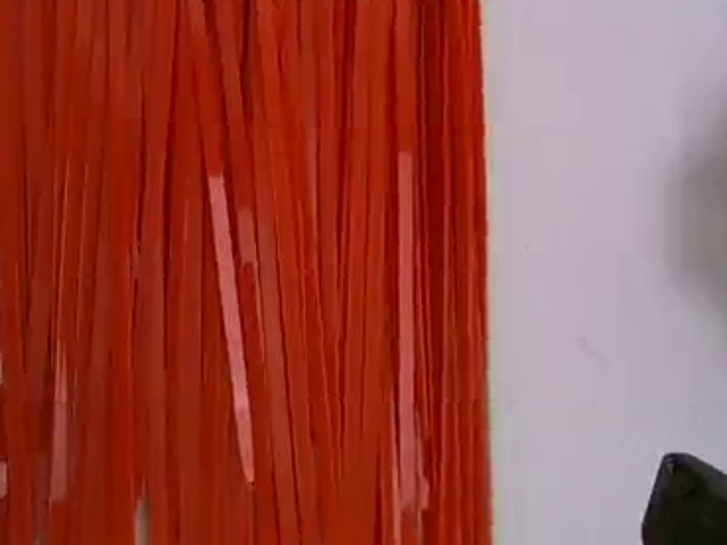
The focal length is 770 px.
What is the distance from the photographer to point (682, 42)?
35.0 cm

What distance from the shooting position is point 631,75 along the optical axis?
1.109 ft

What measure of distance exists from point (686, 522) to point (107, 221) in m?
0.19

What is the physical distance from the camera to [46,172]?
9.13 inches

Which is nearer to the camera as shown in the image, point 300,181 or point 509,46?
point 300,181

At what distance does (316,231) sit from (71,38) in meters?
0.10

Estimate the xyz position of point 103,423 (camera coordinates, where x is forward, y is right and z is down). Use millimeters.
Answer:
(237, -82, 48)

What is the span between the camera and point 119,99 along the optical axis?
0.24 meters

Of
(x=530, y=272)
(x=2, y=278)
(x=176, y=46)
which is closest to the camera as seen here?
(x=2, y=278)

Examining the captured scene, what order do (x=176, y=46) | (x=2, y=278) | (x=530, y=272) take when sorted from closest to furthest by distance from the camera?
(x=2, y=278), (x=176, y=46), (x=530, y=272)

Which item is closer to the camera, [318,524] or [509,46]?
[318,524]

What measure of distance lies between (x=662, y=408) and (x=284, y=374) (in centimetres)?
16.7

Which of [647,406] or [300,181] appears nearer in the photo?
[300,181]

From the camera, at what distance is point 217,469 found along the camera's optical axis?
0.823ft

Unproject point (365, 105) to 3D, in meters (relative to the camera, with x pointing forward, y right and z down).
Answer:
(0.270, 0.000, -0.059)

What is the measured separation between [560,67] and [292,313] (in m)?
0.16

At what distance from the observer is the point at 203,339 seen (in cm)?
25.0

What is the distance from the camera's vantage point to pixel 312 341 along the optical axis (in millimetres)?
261

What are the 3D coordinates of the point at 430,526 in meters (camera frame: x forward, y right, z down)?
(0.280, 0.023, 0.089)

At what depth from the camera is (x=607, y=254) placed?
0.33 m

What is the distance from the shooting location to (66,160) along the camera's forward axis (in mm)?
234

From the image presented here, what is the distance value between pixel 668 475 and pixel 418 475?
18.7cm
